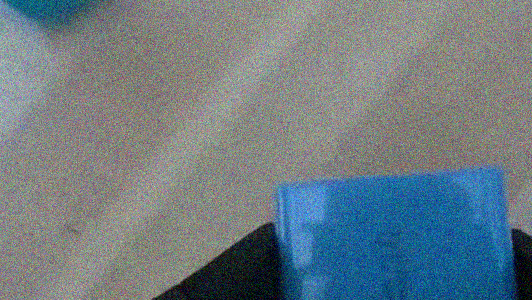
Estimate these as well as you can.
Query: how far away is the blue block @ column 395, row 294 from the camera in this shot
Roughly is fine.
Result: It's roughly 3 in from the lens.
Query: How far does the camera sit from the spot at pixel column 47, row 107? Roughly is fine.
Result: It's 7 in away.
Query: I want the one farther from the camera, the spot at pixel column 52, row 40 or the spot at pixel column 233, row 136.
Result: The more distant is the spot at pixel column 52, row 40.
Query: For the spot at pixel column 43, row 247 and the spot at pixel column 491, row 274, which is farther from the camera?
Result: I think the spot at pixel column 43, row 247.
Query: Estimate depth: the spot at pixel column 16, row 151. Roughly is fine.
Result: Close to 7 in.
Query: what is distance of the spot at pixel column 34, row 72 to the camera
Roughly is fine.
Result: 7 in or so.
